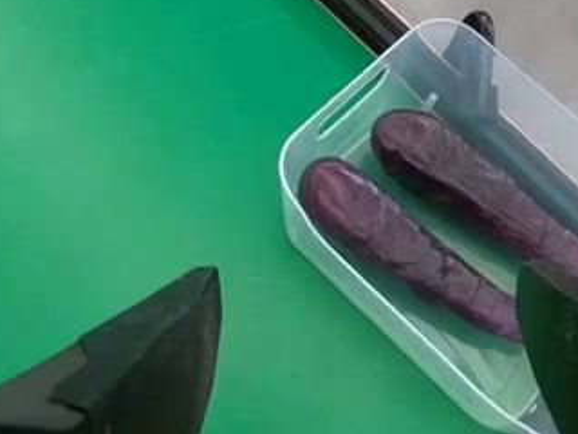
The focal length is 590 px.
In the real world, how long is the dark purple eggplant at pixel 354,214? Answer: 137 mm
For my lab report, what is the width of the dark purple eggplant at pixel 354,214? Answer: 30 mm
